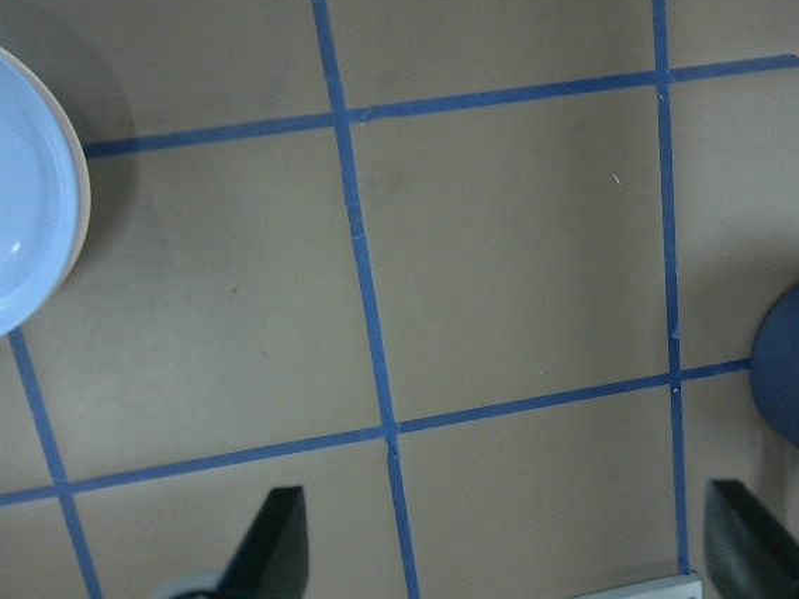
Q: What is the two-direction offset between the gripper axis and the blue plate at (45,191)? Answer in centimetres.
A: left by 28.4 centimeters, then up by 7.9 centimeters
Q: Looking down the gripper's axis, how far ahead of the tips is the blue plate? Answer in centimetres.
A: around 28.1 centimeters
